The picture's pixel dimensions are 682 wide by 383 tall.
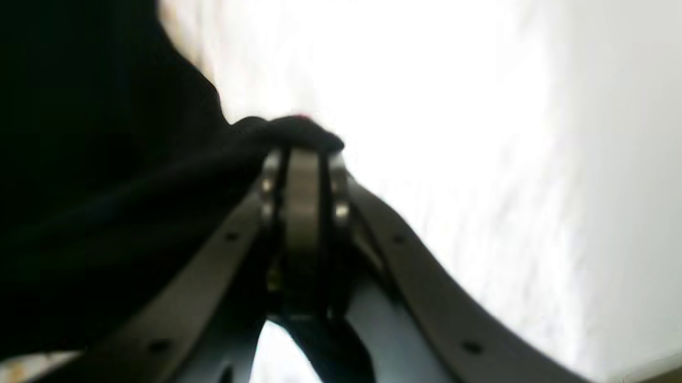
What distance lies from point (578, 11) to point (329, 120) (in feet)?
0.754

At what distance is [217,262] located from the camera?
7.6cm

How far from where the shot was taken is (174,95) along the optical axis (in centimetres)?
24.7

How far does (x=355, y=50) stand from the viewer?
30.1cm

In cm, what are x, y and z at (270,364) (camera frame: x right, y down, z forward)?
(-5.4, 13.2, 28.8)

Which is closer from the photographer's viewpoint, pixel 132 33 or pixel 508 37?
pixel 132 33

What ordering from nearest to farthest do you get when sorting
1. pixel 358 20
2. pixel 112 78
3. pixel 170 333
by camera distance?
pixel 170 333 → pixel 112 78 → pixel 358 20

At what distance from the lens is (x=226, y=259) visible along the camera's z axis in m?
0.077

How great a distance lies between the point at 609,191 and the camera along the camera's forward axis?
35.0 centimetres

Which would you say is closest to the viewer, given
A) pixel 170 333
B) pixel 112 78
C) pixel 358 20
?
pixel 170 333

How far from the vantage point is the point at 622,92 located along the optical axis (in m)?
0.352

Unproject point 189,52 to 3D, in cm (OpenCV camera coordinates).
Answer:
(-10.9, -9.9, 27.6)

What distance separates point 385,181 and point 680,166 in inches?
10.75

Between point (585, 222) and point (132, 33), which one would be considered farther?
point (585, 222)

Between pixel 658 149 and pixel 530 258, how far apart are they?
154 mm

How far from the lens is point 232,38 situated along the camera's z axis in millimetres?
282

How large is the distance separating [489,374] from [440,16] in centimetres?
31.2

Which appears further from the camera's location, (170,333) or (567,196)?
(567,196)

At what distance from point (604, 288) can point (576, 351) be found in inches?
2.35

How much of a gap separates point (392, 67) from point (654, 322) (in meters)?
0.322

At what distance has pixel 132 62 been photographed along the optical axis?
9.30 inches

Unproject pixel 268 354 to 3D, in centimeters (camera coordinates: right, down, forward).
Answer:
(-5.6, 12.4, 28.8)

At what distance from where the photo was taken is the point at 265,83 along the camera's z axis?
28.7 cm
